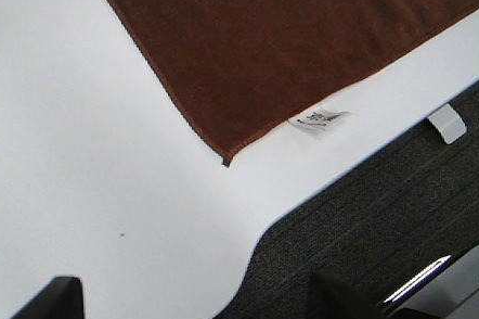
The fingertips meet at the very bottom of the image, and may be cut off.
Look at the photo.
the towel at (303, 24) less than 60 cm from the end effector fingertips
yes
